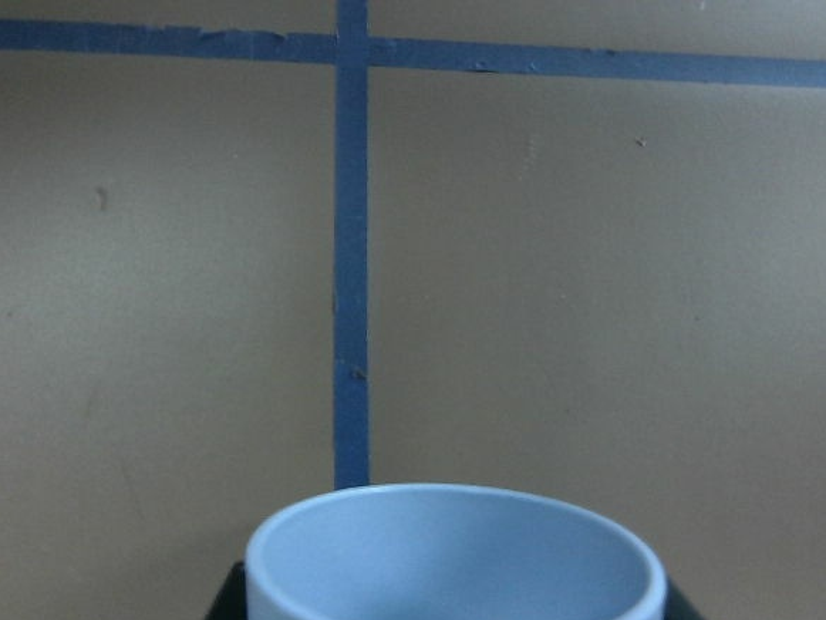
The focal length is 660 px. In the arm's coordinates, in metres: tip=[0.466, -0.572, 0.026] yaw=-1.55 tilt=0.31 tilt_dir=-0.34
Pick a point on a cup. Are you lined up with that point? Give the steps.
Cup: pixel (403, 582)
Where the gripper would land: (437, 581)
Error right in the picture ≈ -0.008 m
Error up in the picture ≈ 0.000 m
Picture right, in the arm's axes = (cos(yaw), sin(yaw)) = (cos(-1.55), sin(-1.55)) = (0.021, -1.000)
Picture up, in the arm's axes = (-sin(yaw), cos(yaw)) = (1.000, 0.021)
Move = error right × picture right + error up × picture up = -0.008 × (0.021, -1.000) + 0.000 × (1.000, 0.021) = (0.000, 0.008) m
Goal = tip + move = (0.466, -0.572) + (0.000, 0.008) = (0.466, -0.564) m
Distance to move = √(0.000² + 0.008²) = 0.008 m
Lined up (within 0.02 m)? 0.008 < 0.02, so yes
